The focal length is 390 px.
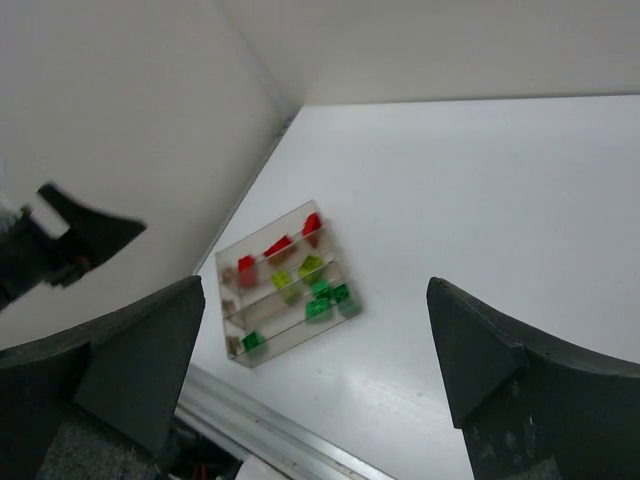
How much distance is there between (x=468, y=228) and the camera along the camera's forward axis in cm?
64.9

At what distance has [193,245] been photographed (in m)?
0.924

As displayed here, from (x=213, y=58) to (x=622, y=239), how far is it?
0.870m

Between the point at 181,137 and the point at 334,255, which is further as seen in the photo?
the point at 181,137

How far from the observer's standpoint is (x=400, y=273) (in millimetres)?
656

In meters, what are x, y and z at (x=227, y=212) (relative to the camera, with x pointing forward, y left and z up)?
(0.991, 0.256, 0.062)

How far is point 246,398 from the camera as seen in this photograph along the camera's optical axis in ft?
2.135

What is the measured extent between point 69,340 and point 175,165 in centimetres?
84.3

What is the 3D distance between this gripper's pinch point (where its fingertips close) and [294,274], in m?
0.604

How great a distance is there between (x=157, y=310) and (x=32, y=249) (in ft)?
1.237

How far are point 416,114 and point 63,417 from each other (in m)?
0.868

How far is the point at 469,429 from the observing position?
0.105 m

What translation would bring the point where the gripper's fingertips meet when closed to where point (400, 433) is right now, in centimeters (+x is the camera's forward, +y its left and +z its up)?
(37.4, -10.2, -24.4)

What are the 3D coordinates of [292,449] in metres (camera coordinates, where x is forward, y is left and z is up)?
(0.574, 0.054, -0.313)

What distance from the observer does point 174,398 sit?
124mm

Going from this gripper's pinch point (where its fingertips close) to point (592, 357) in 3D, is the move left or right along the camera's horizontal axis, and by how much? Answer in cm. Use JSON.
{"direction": "right", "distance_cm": 5.8}

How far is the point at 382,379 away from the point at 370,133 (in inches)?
21.17

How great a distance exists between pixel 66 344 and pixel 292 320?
2.050 feet

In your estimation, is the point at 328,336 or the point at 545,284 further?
the point at 328,336

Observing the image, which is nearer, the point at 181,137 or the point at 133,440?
the point at 133,440

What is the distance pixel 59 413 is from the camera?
2.84 inches

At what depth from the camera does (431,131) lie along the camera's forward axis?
0.805 meters

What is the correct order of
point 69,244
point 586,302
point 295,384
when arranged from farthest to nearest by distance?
1. point 295,384
2. point 586,302
3. point 69,244

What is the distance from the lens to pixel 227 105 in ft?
3.113

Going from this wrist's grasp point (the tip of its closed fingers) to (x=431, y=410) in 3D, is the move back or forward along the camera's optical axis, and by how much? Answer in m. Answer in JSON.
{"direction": "forward", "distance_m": 0.374}

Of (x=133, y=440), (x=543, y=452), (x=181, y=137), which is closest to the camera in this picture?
(x=543, y=452)

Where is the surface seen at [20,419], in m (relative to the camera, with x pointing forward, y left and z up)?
(0.063, 0.050, -0.030)
